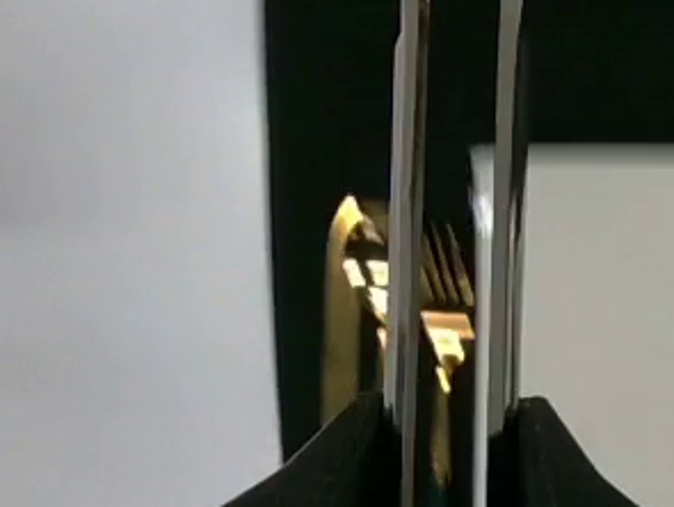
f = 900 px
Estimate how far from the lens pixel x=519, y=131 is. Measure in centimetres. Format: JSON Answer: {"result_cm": 34.8}
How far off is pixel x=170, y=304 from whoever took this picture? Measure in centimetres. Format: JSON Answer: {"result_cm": 45.7}
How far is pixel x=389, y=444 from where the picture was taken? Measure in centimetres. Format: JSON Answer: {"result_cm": 13.6}
